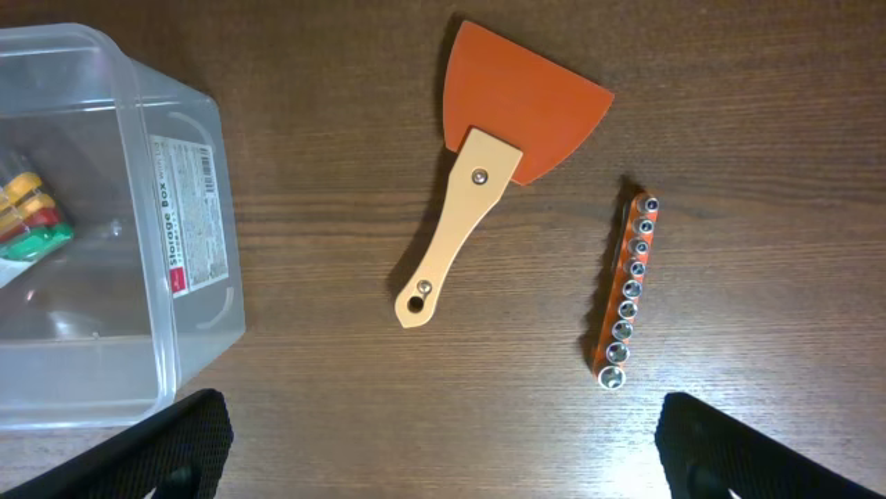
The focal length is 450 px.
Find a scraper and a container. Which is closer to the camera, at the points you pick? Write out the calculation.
Scraper: pixel (523, 110), depth ≈ 26.6 cm
Container: pixel (121, 311), depth ≈ 31.8 cm
Compare the depths: 26.6 < 31.8
Closer to the camera: scraper
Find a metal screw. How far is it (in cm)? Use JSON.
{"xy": [478, 175], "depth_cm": 27.3}
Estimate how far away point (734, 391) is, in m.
0.292
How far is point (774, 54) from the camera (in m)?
0.265
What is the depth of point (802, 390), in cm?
28.9
